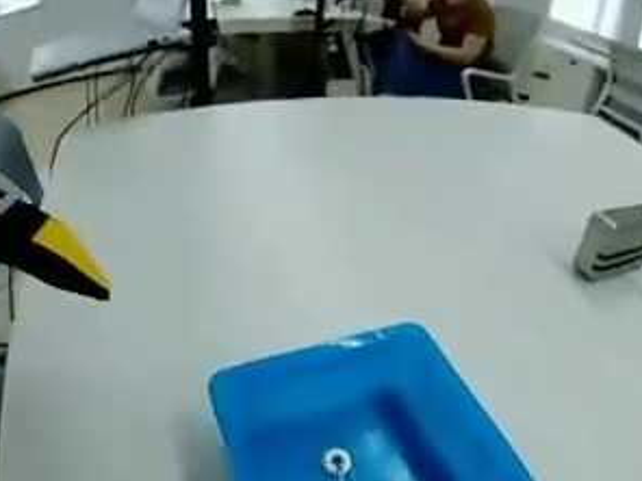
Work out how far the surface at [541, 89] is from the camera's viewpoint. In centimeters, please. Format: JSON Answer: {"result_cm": 281.6}
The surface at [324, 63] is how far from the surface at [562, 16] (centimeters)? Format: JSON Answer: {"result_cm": 334.2}
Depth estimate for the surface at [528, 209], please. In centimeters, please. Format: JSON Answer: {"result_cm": 49.5}
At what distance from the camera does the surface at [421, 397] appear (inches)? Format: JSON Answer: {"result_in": 9.5}
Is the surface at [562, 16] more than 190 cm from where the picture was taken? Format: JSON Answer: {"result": true}
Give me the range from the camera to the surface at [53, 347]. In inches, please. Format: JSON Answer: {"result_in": 10.9}
